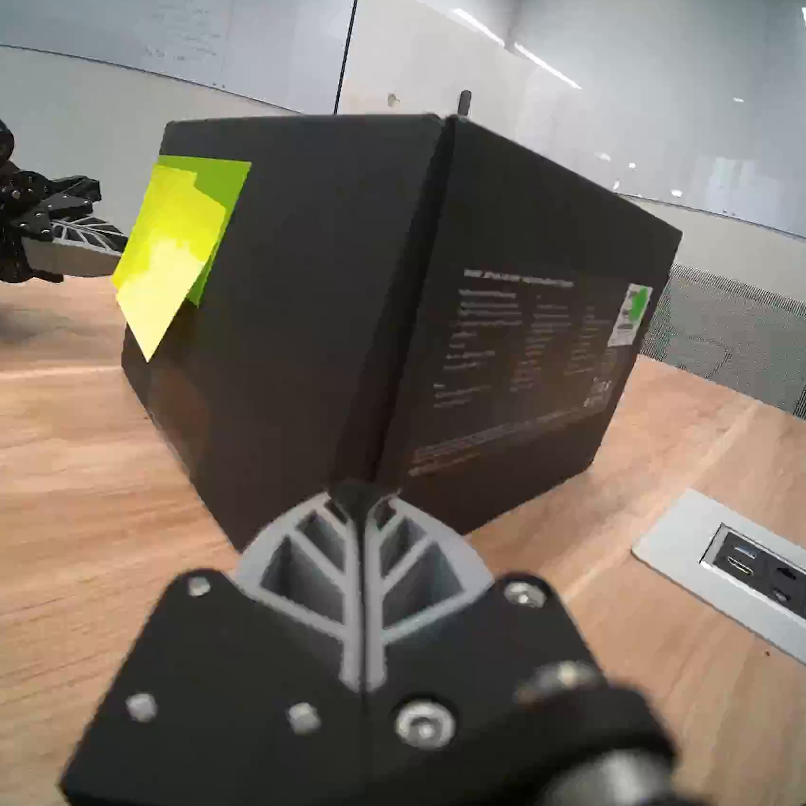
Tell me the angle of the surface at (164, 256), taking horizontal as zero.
71°
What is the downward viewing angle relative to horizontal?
22°
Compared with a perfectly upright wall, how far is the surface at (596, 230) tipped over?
0°
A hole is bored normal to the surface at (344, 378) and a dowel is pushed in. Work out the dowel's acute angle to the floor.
7°
